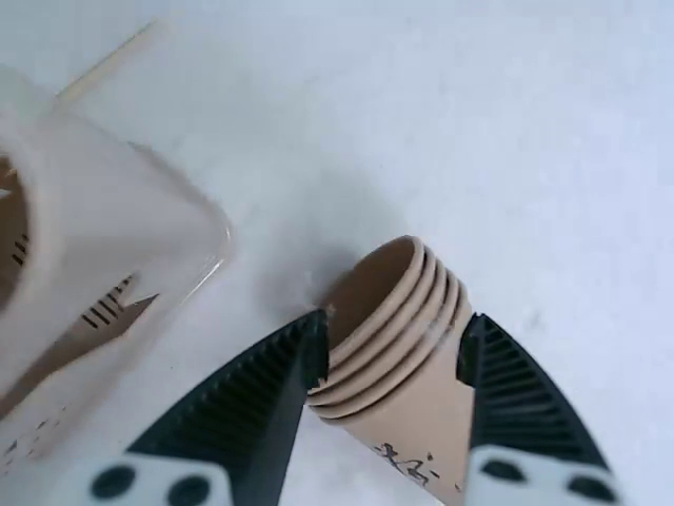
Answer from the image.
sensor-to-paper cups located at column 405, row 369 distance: 15.0cm
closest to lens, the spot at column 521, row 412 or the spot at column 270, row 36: The spot at column 521, row 412
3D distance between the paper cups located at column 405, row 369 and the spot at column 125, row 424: 14.8cm
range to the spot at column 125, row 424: 22.4cm
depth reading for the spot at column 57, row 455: 22.3cm
